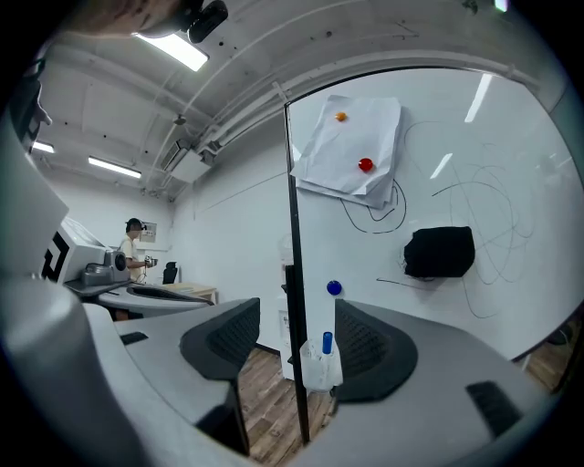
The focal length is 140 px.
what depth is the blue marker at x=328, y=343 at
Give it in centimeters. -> 19.1 cm
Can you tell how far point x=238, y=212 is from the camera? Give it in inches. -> 73.9 in
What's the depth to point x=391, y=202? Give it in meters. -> 0.228 m
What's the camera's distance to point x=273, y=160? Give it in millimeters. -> 1707 mm
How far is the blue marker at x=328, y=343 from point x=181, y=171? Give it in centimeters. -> 344.7 cm
